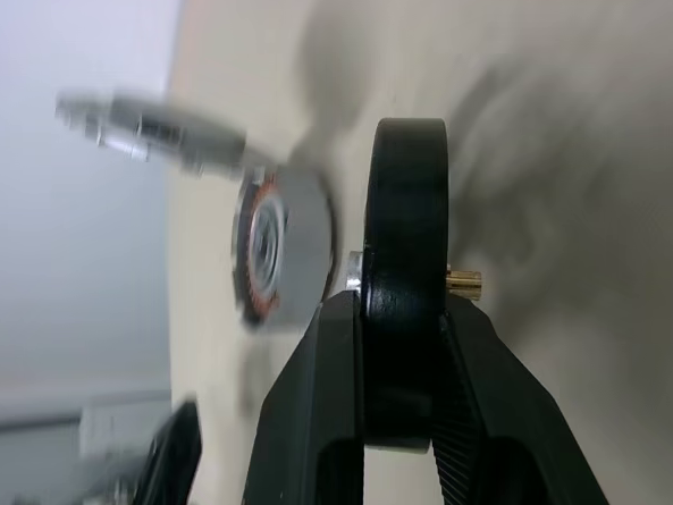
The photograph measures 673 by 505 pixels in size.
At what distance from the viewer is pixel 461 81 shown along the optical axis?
5.59 inches

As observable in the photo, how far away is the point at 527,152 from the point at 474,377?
7.8 centimetres

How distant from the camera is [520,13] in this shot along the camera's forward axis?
4.83 inches

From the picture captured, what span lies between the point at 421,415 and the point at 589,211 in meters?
0.066

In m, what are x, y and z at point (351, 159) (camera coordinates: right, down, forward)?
(0.007, -0.042, 0.203)

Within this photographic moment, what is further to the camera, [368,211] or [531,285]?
[531,285]

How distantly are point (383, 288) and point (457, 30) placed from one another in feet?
0.345

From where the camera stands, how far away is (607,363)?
102 mm

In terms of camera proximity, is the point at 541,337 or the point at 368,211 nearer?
the point at 368,211

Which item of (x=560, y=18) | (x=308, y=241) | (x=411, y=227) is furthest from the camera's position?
(x=308, y=241)

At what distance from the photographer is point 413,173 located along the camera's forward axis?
8.5cm

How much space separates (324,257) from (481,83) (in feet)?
0.339

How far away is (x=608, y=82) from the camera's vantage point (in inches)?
4.04

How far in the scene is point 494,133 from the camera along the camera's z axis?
0.429 ft

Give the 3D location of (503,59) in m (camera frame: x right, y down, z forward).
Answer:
(0.048, -0.056, 0.128)

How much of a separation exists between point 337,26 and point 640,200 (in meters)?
0.162

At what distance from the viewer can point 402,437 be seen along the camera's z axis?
0.079 m

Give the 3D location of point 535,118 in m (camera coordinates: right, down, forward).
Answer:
(0.053, -0.036, 0.119)

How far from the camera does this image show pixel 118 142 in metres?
0.172

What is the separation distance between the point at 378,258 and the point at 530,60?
0.080 meters

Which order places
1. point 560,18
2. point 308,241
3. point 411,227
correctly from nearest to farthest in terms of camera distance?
1. point 411,227
2. point 560,18
3. point 308,241

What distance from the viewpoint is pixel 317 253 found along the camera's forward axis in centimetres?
20.6

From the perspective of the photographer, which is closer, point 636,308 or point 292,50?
point 636,308
